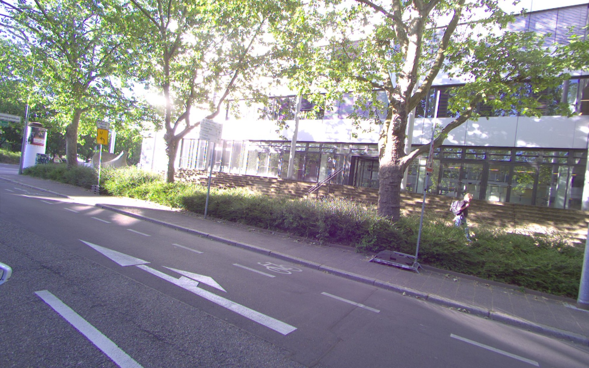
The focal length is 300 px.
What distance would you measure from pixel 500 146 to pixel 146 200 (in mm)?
19257

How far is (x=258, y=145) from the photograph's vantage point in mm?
27246

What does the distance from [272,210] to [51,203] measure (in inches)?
313

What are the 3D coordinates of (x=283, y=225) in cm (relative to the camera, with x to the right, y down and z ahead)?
(-41, 103, 979)

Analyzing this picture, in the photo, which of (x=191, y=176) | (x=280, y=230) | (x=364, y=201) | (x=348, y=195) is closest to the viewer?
(x=280, y=230)

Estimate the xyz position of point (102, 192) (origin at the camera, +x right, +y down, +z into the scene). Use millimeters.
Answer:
(-9687, 1, 15134)

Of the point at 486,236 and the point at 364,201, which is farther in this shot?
the point at 364,201

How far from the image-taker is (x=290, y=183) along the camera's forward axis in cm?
1975

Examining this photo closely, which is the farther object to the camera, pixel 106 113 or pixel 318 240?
pixel 106 113

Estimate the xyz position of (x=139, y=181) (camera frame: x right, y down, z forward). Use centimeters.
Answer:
(-767, -49, 1487)

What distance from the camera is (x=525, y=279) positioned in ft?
21.3

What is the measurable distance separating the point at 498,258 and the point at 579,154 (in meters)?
18.6

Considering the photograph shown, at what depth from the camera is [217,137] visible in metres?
11.3

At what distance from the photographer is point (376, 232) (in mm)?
8112

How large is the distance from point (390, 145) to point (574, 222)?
9.20 metres

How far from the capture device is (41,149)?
26658 millimetres

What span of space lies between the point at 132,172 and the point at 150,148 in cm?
2201

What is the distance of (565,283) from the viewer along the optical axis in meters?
6.22

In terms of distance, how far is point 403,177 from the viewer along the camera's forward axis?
8741 mm

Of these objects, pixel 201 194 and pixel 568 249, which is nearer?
pixel 568 249

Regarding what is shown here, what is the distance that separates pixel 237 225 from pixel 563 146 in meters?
17.5

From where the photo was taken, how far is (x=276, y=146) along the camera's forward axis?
1228 inches

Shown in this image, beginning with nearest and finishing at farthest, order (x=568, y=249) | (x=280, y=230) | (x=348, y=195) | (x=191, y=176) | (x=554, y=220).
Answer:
(x=568, y=249) → (x=280, y=230) → (x=554, y=220) → (x=348, y=195) → (x=191, y=176)
